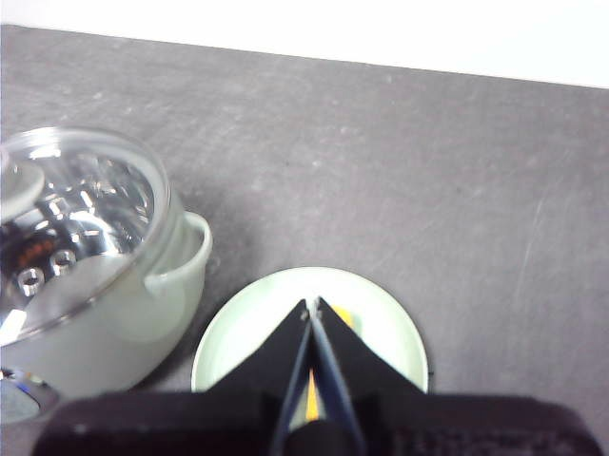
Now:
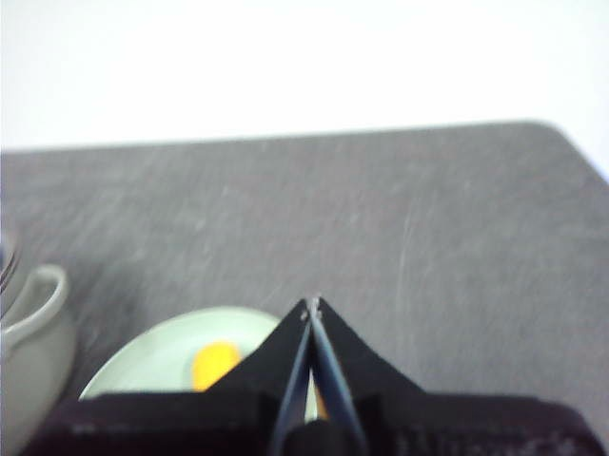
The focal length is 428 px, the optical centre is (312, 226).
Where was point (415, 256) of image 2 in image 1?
[542, 250]
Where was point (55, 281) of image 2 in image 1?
[201, 230]
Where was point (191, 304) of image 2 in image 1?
[305, 251]
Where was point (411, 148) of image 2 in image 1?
[558, 112]
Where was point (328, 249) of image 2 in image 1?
[447, 221]
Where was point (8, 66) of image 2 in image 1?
out of view
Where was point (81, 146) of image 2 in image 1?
[202, 46]
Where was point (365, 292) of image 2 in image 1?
[482, 280]
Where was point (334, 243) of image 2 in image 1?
[454, 216]
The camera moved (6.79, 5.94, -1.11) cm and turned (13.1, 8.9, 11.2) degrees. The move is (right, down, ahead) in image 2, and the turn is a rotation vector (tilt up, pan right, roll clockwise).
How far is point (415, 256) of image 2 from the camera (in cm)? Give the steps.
In image 1: (542, 250)
Lens distortion: small
With the camera's turn undone = (542, 250) rotated by (-13.1, -8.9, -11.2) degrees = (477, 308)
Shift in x = 477 - 415 = 62 px
Pixels from centre = 477 - 312 = 165 px
Depth = (focal length × move right - pixels from centre × move ahead) / shift = (428 × 6.79 - 165 × (-1.11)) / 62 = (2906.12 - (-183.15)) / 62 = 3089.27 / 62 = 49.8 cm
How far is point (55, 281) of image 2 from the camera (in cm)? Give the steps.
In image 1: (201, 230)
Lens distortion: small
With the camera's turn undone = (201, 230) rotated by (-13.1, -8.9, -11.2) degrees = (134, 363)
Shift in y = 363 - 281 = 82 px
Pixels from centre = 363 - 226 = 137 px
Depth = (focal length × move down - pixels from centre × move ahead) / shift = (428 × 5.94 - 137 × (-1.11)) / 82 = (2542.32 - (-152.07)) / 82 = 2694.39 / 82 = 32.9 cm
